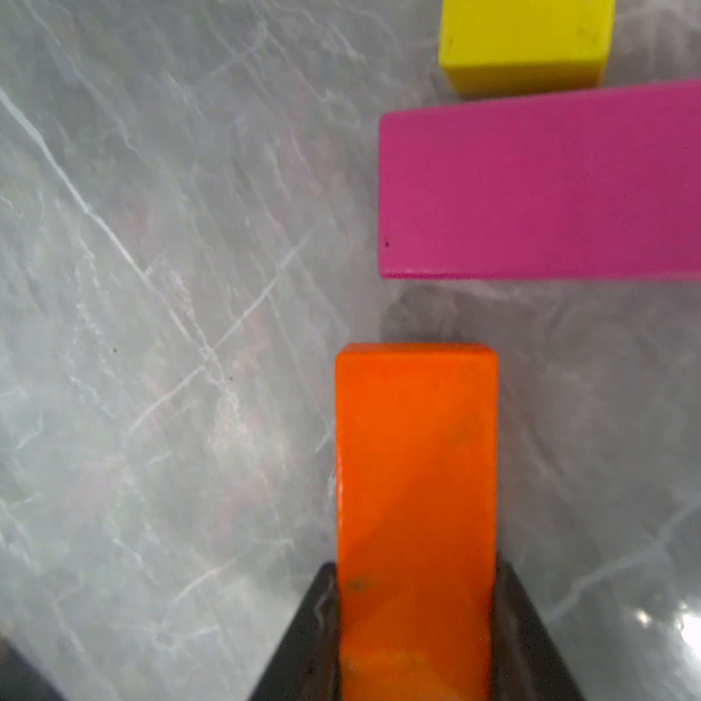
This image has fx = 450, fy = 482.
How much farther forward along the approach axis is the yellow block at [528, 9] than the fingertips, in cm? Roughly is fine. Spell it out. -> two centimetres
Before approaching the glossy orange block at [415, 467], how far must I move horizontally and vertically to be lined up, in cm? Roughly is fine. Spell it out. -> zero centimetres to the right, then three centimetres up
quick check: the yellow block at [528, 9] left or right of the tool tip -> right
